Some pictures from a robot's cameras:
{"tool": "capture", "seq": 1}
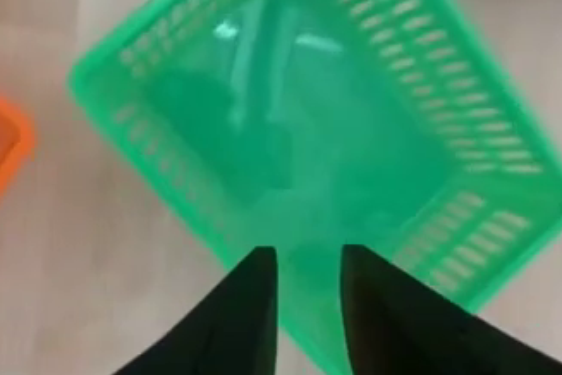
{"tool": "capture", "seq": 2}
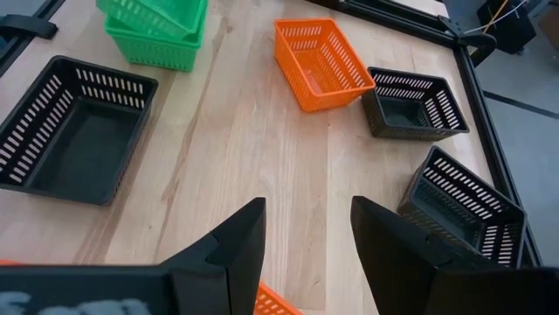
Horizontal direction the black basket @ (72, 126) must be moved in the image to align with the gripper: right.
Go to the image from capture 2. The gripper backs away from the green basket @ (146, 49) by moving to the right.
